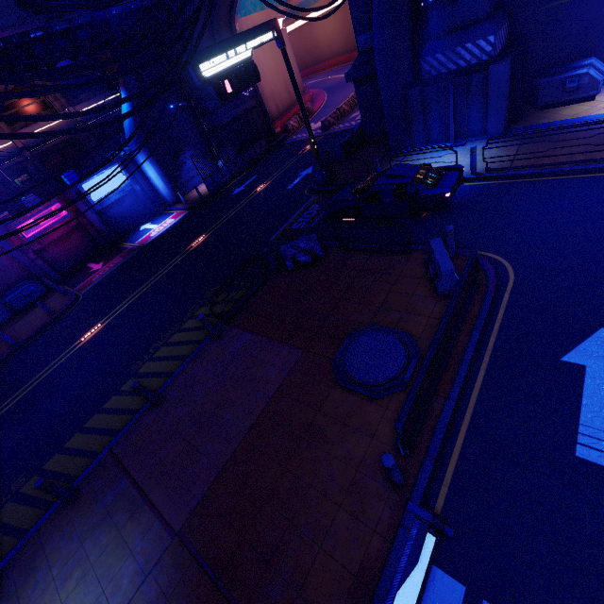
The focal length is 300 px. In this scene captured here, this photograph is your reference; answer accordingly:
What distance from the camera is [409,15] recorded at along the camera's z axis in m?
13.0

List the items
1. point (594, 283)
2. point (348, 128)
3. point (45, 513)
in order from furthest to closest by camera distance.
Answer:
1. point (348, 128)
2. point (45, 513)
3. point (594, 283)

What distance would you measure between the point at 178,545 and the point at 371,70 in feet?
69.1

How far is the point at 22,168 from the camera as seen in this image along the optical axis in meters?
24.5

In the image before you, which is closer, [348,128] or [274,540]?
[274,540]

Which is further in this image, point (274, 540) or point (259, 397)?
point (259, 397)

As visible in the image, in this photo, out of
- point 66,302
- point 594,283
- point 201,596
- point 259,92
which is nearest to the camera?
point 201,596

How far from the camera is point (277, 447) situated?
6.85 metres

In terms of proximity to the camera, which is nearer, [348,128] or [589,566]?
[589,566]

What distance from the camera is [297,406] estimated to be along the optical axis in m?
7.43

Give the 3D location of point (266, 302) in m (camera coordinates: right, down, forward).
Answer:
(-1.29, 0.02, 10.98)

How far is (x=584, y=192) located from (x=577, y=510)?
924 centimetres

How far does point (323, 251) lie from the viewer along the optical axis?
1203 cm

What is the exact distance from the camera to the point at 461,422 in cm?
602

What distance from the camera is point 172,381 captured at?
32.1 ft

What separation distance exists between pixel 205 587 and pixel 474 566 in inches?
181

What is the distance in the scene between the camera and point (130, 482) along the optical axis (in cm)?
762

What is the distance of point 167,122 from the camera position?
2489 cm

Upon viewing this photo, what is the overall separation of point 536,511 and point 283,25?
7708 cm

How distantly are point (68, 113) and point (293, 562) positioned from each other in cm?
989

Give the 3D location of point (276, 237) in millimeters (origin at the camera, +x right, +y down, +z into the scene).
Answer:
(-1281, -3191, 14906)

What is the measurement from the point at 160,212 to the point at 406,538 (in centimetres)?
2843

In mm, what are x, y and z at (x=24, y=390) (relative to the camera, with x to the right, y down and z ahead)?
(-12209, 3876, 13266)
